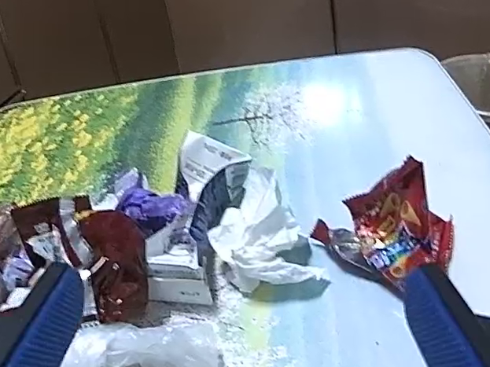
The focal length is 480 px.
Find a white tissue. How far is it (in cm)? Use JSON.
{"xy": [253, 232], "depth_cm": 28.6}
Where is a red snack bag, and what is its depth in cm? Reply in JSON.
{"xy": [402, 236], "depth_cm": 26.9}
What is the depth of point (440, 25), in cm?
111.0
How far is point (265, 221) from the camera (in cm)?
29.2
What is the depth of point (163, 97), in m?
0.56
